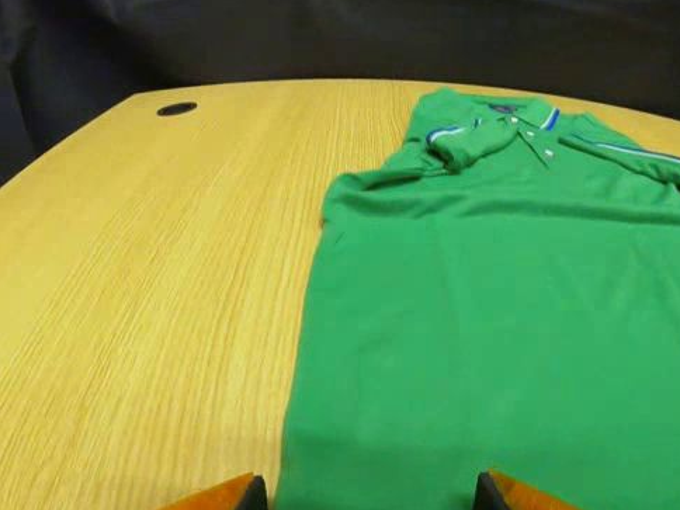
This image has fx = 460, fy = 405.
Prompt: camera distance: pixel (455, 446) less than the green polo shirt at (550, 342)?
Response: yes

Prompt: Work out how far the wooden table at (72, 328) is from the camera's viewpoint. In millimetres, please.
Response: 207 mm

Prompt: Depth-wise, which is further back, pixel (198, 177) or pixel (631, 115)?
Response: pixel (631, 115)

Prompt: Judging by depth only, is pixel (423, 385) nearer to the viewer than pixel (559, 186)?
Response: yes

